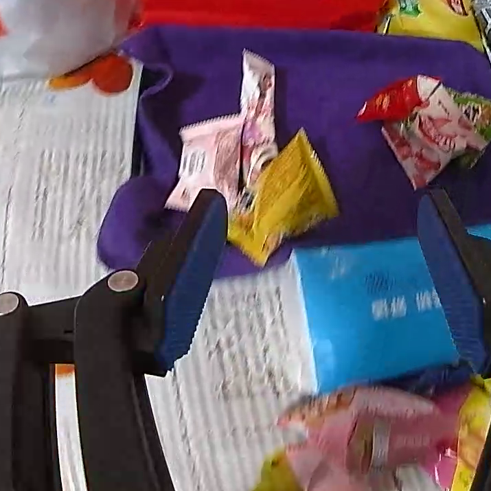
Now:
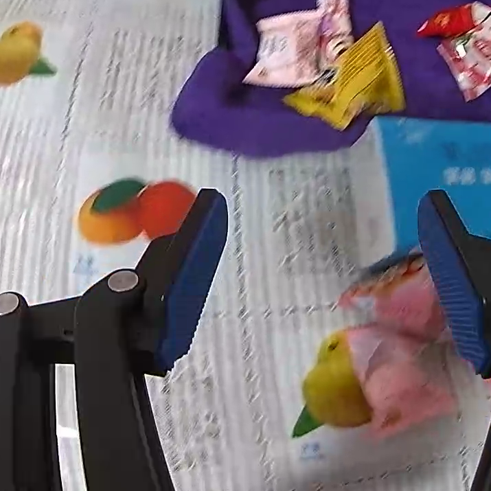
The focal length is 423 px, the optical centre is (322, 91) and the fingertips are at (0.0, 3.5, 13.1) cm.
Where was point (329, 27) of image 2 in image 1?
[252, 135]
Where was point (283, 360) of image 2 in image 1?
[228, 476]
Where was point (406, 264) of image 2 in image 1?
[336, 397]
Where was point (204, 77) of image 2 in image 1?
[122, 208]
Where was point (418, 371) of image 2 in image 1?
[358, 489]
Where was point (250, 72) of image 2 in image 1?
[171, 194]
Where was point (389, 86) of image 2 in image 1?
[319, 196]
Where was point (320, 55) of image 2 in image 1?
[243, 169]
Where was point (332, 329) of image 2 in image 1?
[273, 447]
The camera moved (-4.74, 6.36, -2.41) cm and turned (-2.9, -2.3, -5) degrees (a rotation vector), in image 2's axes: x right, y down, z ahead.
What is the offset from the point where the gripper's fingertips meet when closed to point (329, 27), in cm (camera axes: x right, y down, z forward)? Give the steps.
In image 1: (252, 135)
Lens distortion: small
Corrected for the turn = (252, 135) rotated by (2.9, 2.3, 5) degrees = (267, 108)
Parallax in y = 108 − 27 = 81 px
Pixels from centre = 108 − 91 = 17 px
Depth = (focal length × move down − pixels from centre × move ahead) / parallax = (423 × 6.36 − 17 × (-2.41)) / 81 = (2690.28 − (-40.97)) / 81 = 2731.25 / 81 = 33.7 cm
Right of the camera = (x − centre x) × depth / focal length = (329 − 322) × 33.7 / 423 = 0.6 cm
Down from the camera = (y − centre y) × depth / focal length = (27 − 91) × 33.7 / 423 = -5.1 cm
Offset = (right, down, depth) − fingertips = (0.6, -5.1, 33.7) − (0.0, 3.5, 13.1) = (0.6, -8.6, 20.6) cm
Is that point where the fingertips would close? no
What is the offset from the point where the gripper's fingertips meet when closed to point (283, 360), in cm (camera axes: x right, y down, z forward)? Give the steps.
In image 1: (228, 476)
Lens distortion: too large to triangulate
Estimated depth ≈ 21.0 cm
Right of the camera ≈ -2.3 cm
Down from the camera ≈ 15.7 cm
Offset = (right, down, depth) − fingertips = (-2.3, 15.7, 21.0) − (0.0, 3.5, 13.1) = (-2.3, 12.2, 7.9) cm
Is that point where the fingertips would close? no
